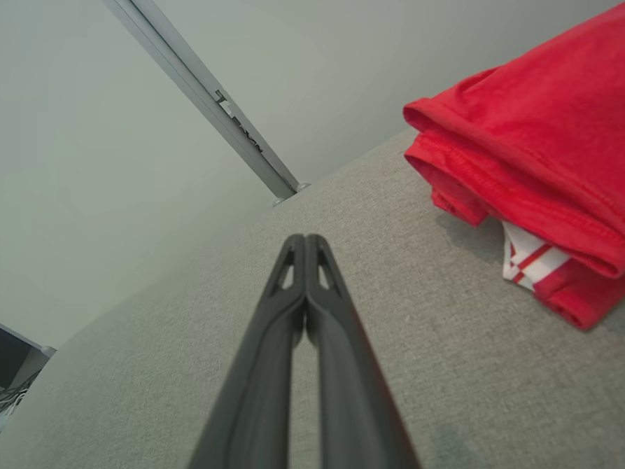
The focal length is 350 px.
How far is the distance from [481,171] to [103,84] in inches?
27.85

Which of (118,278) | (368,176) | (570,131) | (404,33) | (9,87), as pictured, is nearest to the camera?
(570,131)

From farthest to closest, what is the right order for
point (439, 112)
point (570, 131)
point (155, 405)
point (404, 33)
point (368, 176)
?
point (404, 33) > point (368, 176) > point (155, 405) > point (439, 112) > point (570, 131)

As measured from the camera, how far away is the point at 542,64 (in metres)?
0.191

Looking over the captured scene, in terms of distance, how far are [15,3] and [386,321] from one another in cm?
78.3

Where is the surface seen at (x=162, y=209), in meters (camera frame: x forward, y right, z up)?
(0.806, -0.354, 0.059)

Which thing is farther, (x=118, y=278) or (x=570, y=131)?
(x=118, y=278)

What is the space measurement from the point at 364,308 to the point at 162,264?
2.606 ft

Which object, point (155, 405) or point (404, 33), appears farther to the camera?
point (404, 33)

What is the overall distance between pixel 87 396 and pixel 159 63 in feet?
1.788

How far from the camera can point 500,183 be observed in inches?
6.81

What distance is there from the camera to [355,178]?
0.390m

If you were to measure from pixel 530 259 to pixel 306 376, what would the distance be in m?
0.153

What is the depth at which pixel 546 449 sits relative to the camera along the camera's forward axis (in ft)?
0.469

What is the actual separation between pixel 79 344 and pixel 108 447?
0.327m

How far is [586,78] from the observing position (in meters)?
0.170

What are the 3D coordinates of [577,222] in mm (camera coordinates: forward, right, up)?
(145, 113, 5)

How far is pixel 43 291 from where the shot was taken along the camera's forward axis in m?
0.982

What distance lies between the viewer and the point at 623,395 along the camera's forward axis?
139 mm

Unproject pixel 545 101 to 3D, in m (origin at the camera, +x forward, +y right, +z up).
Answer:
(0.175, 0.122, 0.070)

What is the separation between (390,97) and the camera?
2.131 feet

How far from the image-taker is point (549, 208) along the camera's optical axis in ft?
0.507

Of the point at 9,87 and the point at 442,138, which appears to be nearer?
the point at 442,138
